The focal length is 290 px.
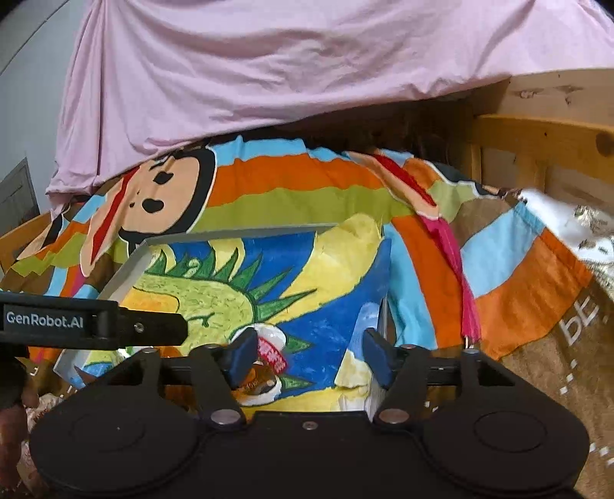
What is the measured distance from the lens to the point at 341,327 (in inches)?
9.61

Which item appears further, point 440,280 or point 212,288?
point 212,288

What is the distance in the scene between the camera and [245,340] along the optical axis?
103mm

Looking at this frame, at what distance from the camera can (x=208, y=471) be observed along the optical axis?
3.9 centimetres

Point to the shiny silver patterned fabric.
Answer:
(576,230)

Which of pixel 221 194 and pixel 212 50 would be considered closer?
pixel 221 194

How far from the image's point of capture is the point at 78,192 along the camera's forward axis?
59.8 centimetres

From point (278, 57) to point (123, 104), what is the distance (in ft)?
1.68

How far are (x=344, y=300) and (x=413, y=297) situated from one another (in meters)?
0.07

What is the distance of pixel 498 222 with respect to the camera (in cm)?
23.1

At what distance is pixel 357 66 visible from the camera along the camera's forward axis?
1.259 ft

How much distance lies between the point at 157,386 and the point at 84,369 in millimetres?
318

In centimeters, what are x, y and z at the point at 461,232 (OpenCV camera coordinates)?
(15.8, -3.3, 26.9)

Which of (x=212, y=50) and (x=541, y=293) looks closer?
(x=541, y=293)

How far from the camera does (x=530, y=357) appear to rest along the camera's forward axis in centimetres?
14.0

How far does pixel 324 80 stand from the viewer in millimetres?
412

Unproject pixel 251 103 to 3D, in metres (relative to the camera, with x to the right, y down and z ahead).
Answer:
(-0.109, -0.296, 0.460)

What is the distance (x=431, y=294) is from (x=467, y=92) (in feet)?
1.33
